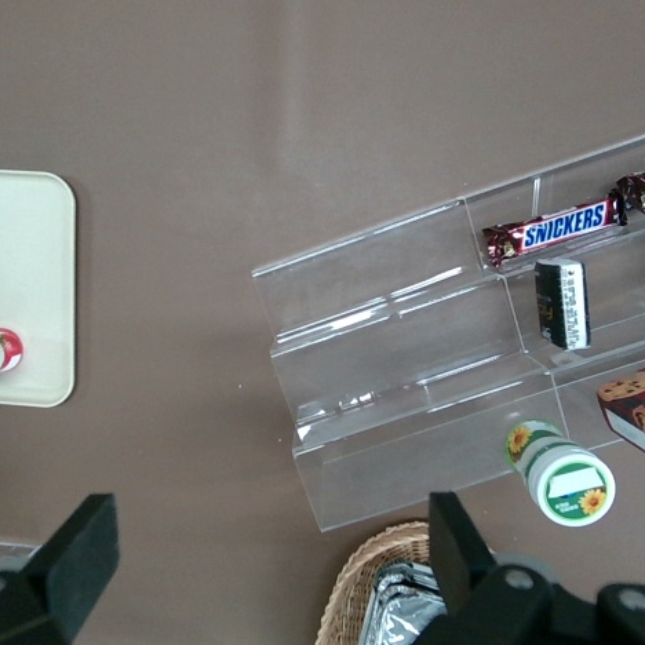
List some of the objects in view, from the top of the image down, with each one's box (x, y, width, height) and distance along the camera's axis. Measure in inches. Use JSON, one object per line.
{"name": "chocolate candy bar", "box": [482, 198, 144, 68], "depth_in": 19.9}
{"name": "chocolate candy bar", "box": [535, 259, 56, 91], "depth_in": 17.7}
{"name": "white round container", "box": [506, 420, 110, 106], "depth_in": 13.6}
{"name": "wicker basket", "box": [316, 521, 114, 124], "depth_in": 23.5}
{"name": "silver foil packet", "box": [358, 561, 89, 84], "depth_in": 21.6}

